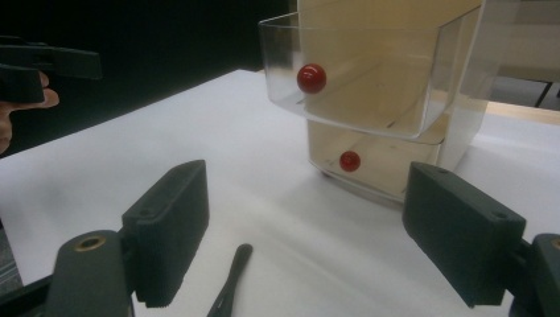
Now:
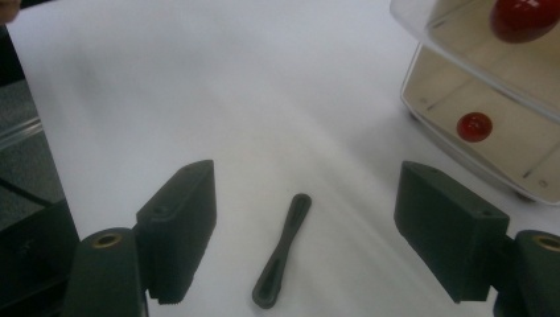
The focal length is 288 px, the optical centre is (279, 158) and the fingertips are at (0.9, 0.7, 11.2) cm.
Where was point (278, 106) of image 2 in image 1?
[221, 187]
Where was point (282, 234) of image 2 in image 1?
[229, 276]
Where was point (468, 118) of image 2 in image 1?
[343, 155]
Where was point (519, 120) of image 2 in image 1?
[382, 154]
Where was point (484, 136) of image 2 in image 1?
[356, 166]
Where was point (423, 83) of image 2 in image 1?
[324, 150]
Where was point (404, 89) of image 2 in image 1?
[310, 154]
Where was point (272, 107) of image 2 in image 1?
[216, 188]
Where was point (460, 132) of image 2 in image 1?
[342, 166]
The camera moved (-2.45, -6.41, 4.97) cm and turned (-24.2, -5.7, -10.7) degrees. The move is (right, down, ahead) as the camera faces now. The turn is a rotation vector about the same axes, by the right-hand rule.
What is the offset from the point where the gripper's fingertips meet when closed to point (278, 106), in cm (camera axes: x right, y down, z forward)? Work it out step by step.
Same point in image 1: (221, 187)
Lens distortion: small
Corrected for the turn = (221, 187) rotated by (24.2, 5.7, 10.7) degrees = (255, 54)
Disparity in y = 54 − 106 = -52 px
Pixels from centre = 54 − 158 = -104 px
Depth = (focal length × move down − pixels from centre × move ahead) / disparity = (288 × (-6.41) − (-104) × 4.97) / (-52) = (-1846.08 − (-516.88)) / (-52) = -1329.2 / (-52) = 25.6 cm
Right of the camera = (x − centre x) × depth / focal length = (278 − 279) × 25.6 / 288 = -0.1 cm
Down from the camera = (y − centre y) × depth / focal length = (106 − 158) × 25.6 / 288 = -4.6 cm
From the fingertips = (right, down, depth) − fingertips = (-0.1, -4.6, 25.6) − (0.9, 0.7, 11.2) = (-1.0, -5.3, 14.4) cm
Would closing now pinch that exact spot? no
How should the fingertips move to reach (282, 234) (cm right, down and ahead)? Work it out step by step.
Same point in image 1: (229, 276)
Lens distortion: small
Corrected for the turn = (229, 276) rotated by (24.2, 5.7, 10.7) degrees = (252, 141)
Disparity in y = 141 − 234 = -93 px
Pixels from centre = 141 − 158 = -17 px
Depth = (focal length × move down − pixels from centre × move ahead) / disparity = (288 × (-6.41) − (-17) × 4.97) / (-93) = (-1846.08 − (-84.49)) / (-93) = -1761.59 / (-93) = 18.9 cm
Right of the camera = (x − centre x) × depth / focal length = (282 − 279) × 18.9 / 288 = 0.2 cm
Down from the camera = (y − centre y) × depth / focal length = (234 − 158) × 18.9 / 288 = 5.0 cm
From the fingertips = (right, down, depth) − fingertips = (0.2, 5.0, 18.9) − (0.9, 0.7, 11.2) = (-0.7, 4.3, 7.7) cm
Would closing now pinch that exact spot? no
